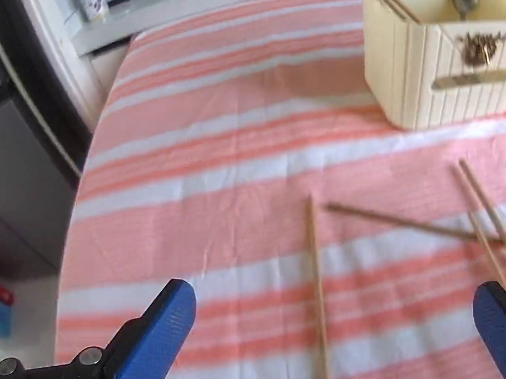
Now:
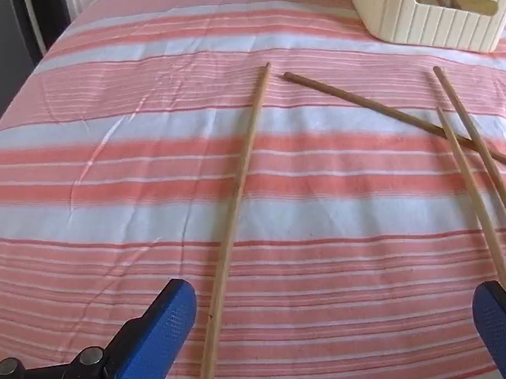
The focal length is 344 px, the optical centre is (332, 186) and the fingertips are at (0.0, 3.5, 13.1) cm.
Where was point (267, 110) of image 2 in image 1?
[323, 251]
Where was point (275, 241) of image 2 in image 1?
[361, 375]
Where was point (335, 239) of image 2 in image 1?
[404, 364]
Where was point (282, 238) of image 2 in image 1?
[366, 371]
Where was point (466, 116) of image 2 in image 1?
[493, 210]
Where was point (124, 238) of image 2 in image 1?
out of view
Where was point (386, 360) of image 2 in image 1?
out of view
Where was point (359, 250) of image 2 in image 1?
[424, 369]
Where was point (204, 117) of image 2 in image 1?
[270, 267]
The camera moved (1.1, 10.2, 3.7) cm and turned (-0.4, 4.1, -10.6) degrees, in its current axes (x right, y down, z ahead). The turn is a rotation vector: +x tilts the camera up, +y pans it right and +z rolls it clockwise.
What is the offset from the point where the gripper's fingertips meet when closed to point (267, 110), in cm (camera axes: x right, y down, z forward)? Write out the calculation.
Same point in image 1: (323, 251)
Lens distortion: small
Without the rotation = (323, 251) rotated by (0.4, -4.1, 10.6) degrees = (287, 244)
Parallax in y = 244 - 110 = 134 px
Pixels from centre = 244 - 186 = 58 px
Depth = (focal length * move down - pixels from centre * move ahead) / parallax = (344 * 10.2 - 58 * 3.7) / 134 = (3508.8 - 214.6) / 134 = 3294.2 / 134 = 24.6 cm
Right of the camera: about -4.8 cm
Down from the camera: about -5.6 cm
From the fingertips = (right, down, depth) - fingertips = (-4.8, -5.6, 24.6) - (0.0, 3.5, 13.1) = (-4.8, -9.1, 11.5) cm
Between the fingers? no
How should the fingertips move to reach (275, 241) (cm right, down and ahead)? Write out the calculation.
Same point in image 1: (361, 375)
Lens distortion: too large to triangulate
Depth: about 18.0 cm
Right of the camera = (x - centre x) * depth / focal length = (275 - 332) * 18.0 / 344 = -3.0 cm
Down from the camera = (y - centre y) * depth / focal length = (241 - 186) * 18.0 / 344 = 2.9 cm
From the fingertips = (right, down, depth) - fingertips = (-3.0, 2.9, 18.0) - (0.0, 3.5, 13.1) = (-3.0, -0.6, 4.9) cm
Between the fingers? no
